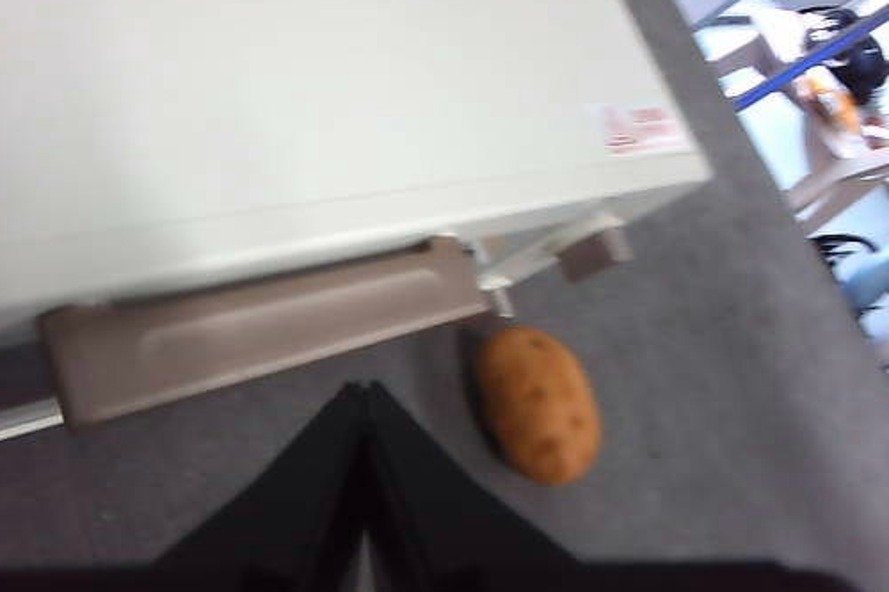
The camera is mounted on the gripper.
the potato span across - 7 centimeters
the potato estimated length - 9 centimeters
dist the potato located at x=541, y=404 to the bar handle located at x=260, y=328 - 28 centimeters
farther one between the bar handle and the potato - The potato
